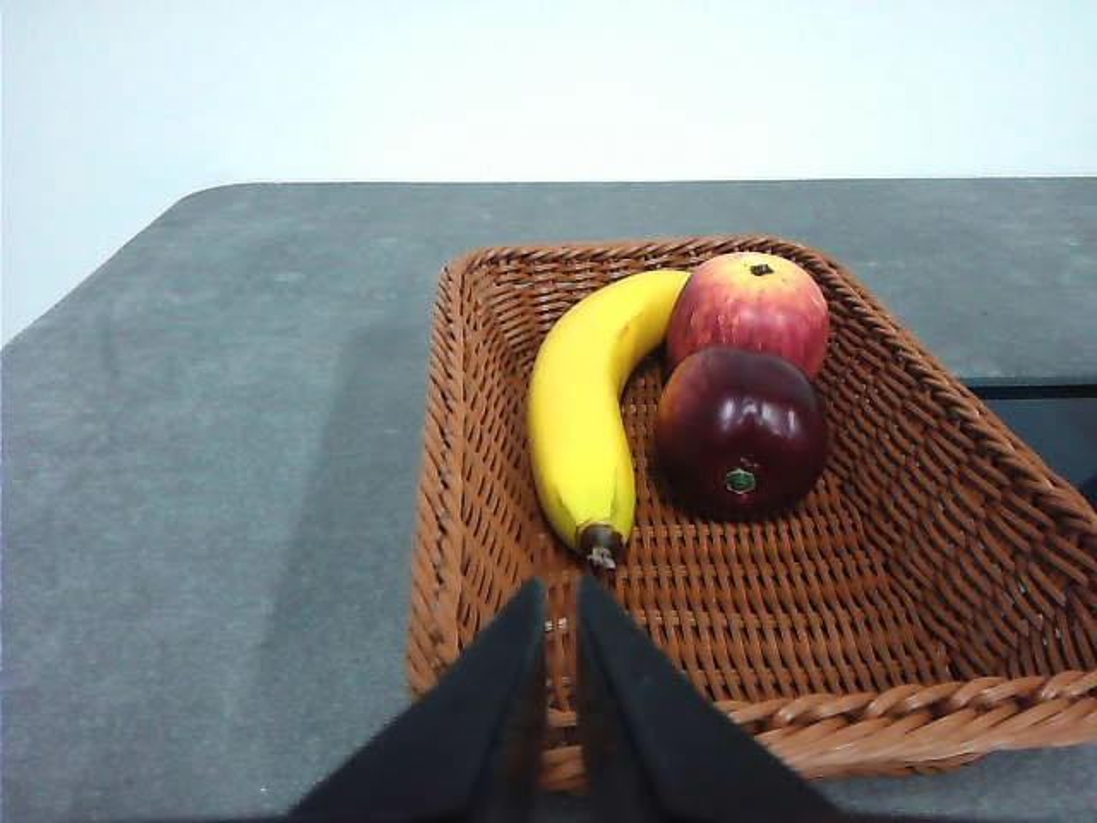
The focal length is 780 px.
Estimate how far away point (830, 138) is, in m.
0.71
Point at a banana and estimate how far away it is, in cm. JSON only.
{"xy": [583, 414], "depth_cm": 29.4}
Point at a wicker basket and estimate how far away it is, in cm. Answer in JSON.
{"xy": [482, 516], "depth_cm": 24.9}
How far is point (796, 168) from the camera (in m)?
0.72
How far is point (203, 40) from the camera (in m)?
0.63
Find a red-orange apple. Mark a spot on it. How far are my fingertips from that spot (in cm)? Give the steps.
Where the fingertips would meet: pixel (567, 599), depth ≈ 12.3 cm
Red-orange apple: pixel (749, 309), depth ≈ 32.1 cm
Forward = object depth − fingertip depth = 32.1 − 12.3 = 19.8 cm
Right of the fingertips ≈ 7.7 cm
Down from the fingertips ≈ -7.2 cm
Distance = √(forward² + right² + down²) = √(19.8² + 7.7² + (-7.2)²) = 22.4 cm
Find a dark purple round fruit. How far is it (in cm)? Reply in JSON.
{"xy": [741, 431], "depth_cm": 27.6}
